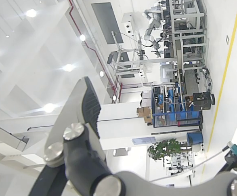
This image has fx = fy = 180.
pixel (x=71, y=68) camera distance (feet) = 23.8
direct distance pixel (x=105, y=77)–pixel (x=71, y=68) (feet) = 5.3
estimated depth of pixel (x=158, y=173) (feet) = 23.9
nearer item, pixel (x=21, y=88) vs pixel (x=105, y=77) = pixel (x=21, y=88)
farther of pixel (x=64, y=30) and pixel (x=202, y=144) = pixel (x=64, y=30)
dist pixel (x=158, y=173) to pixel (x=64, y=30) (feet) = 20.3
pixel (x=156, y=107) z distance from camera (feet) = 19.0
